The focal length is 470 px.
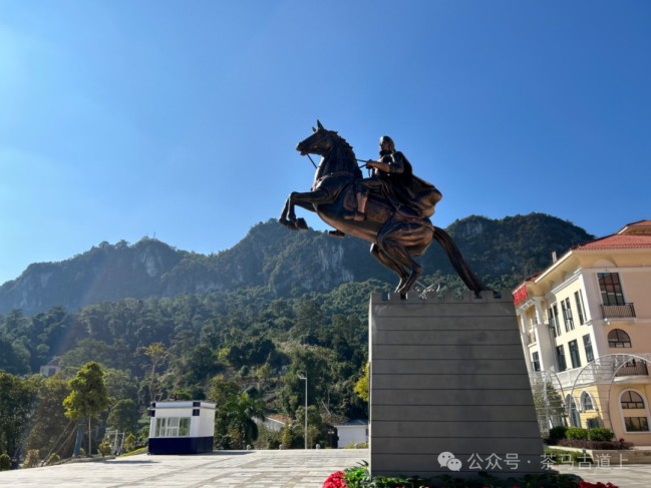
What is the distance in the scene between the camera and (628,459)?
16.1 m

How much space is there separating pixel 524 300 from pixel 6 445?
46.4 metres

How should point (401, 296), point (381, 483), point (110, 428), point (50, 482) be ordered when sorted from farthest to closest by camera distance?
1. point (110, 428)
2. point (50, 482)
3. point (401, 296)
4. point (381, 483)

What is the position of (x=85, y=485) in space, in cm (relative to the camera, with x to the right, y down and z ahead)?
(-582, 587, 1137)

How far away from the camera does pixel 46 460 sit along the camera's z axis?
3551 centimetres

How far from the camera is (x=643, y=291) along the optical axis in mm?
24500

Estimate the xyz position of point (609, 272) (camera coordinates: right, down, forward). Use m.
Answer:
(15.12, 1.49, 24.95)

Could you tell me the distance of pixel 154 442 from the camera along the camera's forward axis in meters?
25.5

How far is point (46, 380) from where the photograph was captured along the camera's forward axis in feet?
163

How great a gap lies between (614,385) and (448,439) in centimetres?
2067

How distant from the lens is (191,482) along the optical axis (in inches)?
459

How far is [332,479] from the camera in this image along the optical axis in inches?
286

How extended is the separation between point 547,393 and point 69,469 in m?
20.6

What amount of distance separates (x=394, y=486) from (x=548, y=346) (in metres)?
27.4

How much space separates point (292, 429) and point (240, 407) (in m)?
5.74

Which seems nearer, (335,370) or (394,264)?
(394,264)

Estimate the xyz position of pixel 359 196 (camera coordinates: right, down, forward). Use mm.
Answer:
(594, -820, 8141)

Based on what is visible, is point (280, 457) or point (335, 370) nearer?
point (280, 457)

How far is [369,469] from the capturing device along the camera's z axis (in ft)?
22.9

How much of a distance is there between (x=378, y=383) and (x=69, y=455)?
44419 mm

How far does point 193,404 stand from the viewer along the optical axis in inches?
1023

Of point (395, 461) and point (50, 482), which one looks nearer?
point (395, 461)

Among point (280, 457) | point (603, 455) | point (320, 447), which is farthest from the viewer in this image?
point (320, 447)
